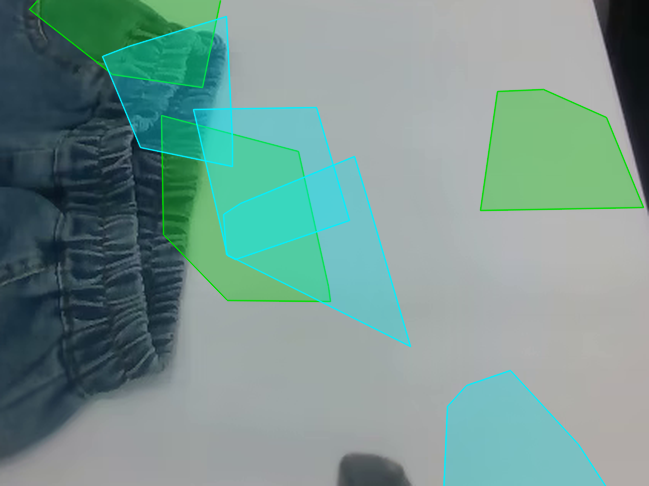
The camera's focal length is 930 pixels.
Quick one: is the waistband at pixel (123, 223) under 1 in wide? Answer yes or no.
no

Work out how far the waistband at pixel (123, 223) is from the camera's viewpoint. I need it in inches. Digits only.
19.6

